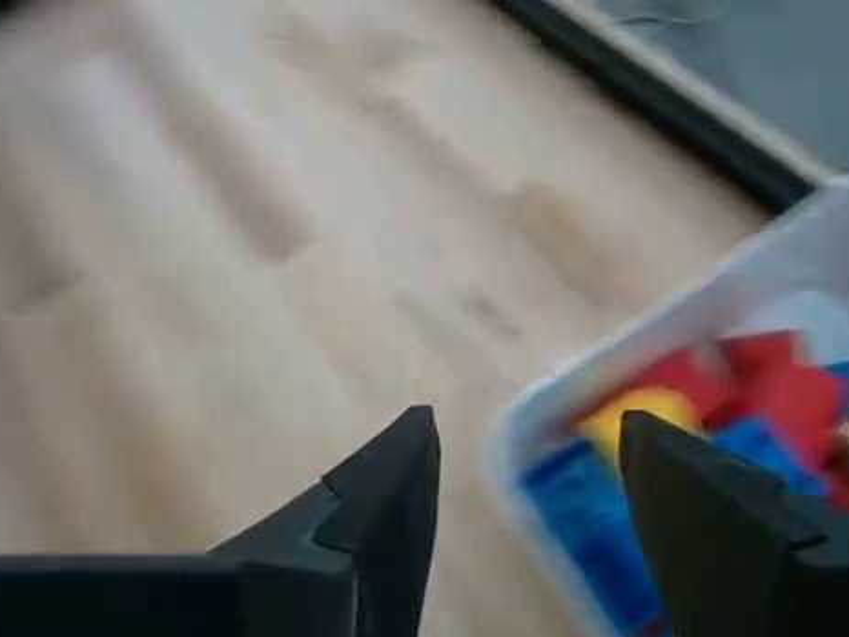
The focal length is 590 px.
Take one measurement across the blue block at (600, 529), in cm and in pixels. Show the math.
Real size ≈ 6.3 cm
Edges: (550, 455), (660, 618)
Size in the image = √((660 - 550)² + (618 - 455)²) = 197 px
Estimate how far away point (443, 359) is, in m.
0.31
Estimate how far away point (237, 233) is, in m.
0.36
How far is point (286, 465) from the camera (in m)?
0.29
